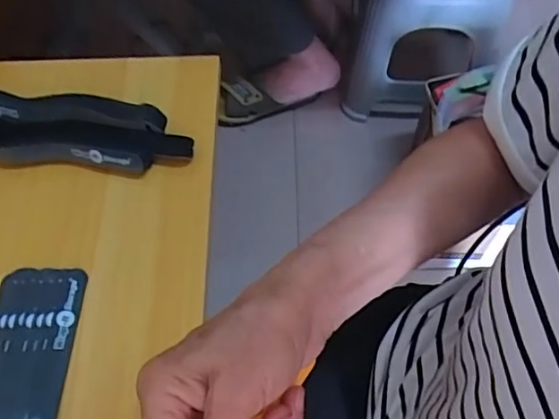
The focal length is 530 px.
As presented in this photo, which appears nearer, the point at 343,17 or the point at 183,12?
the point at 183,12

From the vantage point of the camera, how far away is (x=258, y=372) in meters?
0.23

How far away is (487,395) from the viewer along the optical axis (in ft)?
0.86

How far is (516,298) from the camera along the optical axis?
242mm

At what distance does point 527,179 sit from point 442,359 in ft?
0.46

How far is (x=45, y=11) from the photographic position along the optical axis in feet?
3.46

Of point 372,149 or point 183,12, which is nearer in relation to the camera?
point 183,12

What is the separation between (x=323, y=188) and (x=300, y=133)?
0.459 feet

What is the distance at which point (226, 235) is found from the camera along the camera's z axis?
3.943 feet

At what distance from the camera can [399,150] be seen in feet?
3.88

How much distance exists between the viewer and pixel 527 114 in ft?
0.99

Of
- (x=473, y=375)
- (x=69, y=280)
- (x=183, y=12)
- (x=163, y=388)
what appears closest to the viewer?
(x=163, y=388)

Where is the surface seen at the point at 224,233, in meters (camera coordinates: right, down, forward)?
(-0.123, 0.054, 1.200)

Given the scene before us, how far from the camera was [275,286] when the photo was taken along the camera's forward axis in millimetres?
246

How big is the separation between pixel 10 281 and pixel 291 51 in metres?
0.77

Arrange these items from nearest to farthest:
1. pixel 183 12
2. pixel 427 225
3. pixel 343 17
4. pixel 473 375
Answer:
pixel 473 375, pixel 427 225, pixel 183 12, pixel 343 17

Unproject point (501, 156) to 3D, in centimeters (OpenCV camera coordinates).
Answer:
(14.0, -3.3, 33.4)

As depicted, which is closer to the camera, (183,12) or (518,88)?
(518,88)

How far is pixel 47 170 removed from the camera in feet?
1.64

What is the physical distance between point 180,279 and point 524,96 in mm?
348

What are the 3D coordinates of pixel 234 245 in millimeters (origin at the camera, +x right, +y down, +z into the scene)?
(-103, 83, 1213)

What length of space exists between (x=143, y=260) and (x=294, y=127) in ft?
2.31

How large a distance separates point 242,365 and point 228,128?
94.4cm
